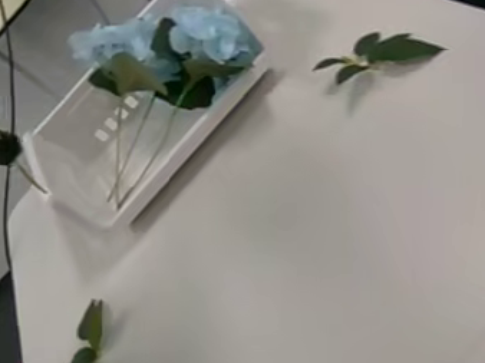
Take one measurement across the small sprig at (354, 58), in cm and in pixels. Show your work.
Real size: about 13.1 cm
Edge pixels: (315, 69), (421, 40)
Apparent size = sqrt((421 - 315)^2 + (69 - 40)^2) = 110 px
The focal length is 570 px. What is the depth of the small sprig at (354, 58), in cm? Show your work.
Distance = focal length * real size / apparent size = 570 * 13.1 / 110 = 67.9 cm
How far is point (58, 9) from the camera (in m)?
2.109
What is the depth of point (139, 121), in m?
0.944
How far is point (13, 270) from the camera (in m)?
0.944
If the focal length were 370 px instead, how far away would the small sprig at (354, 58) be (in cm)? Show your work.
Distance = focal length * real size / apparent size = 370 * 13.1 / 110 = 44.1 cm
